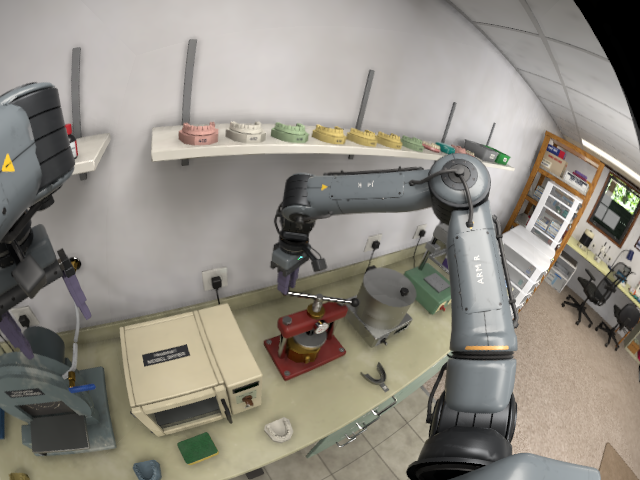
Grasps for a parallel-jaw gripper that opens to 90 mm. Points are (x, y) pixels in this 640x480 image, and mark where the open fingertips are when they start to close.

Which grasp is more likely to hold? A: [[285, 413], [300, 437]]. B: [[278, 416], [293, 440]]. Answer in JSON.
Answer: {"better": "B", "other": "slips"}

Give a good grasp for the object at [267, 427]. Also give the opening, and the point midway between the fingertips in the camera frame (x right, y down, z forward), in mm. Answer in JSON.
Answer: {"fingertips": [[276, 417], [282, 445]], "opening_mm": 87, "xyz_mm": [-112, 526, 615]}

